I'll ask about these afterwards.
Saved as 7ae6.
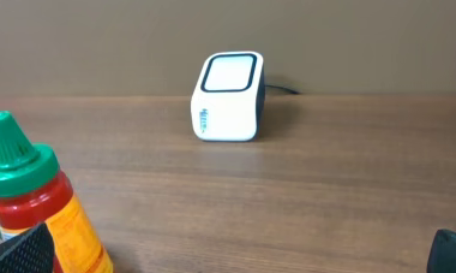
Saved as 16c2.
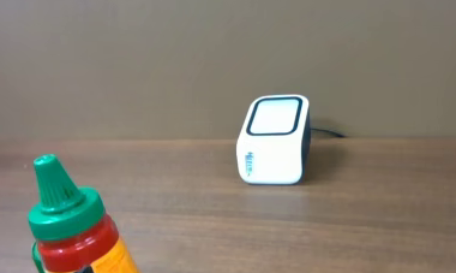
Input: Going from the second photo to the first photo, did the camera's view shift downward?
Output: Yes.
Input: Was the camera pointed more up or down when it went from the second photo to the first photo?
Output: Down.
